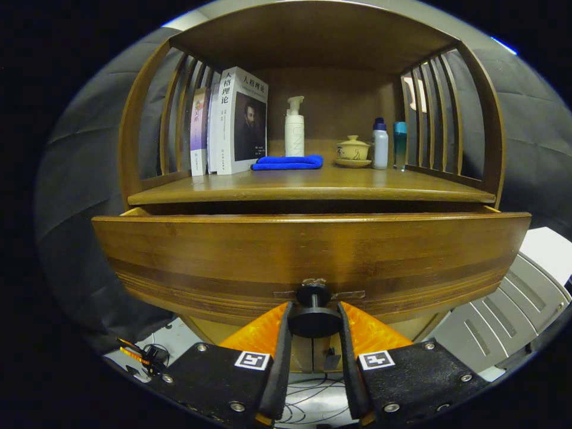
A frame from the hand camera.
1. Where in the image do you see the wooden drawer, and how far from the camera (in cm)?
x=309, y=256, 14.1 cm
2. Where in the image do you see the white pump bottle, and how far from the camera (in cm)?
x=294, y=128, 38.9 cm
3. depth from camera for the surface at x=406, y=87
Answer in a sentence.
From where the picture was taken, the surface at x=406, y=87 is about 35.6 cm away.
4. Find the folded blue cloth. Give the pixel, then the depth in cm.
x=288, y=162, 37.2 cm
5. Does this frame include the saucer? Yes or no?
Yes
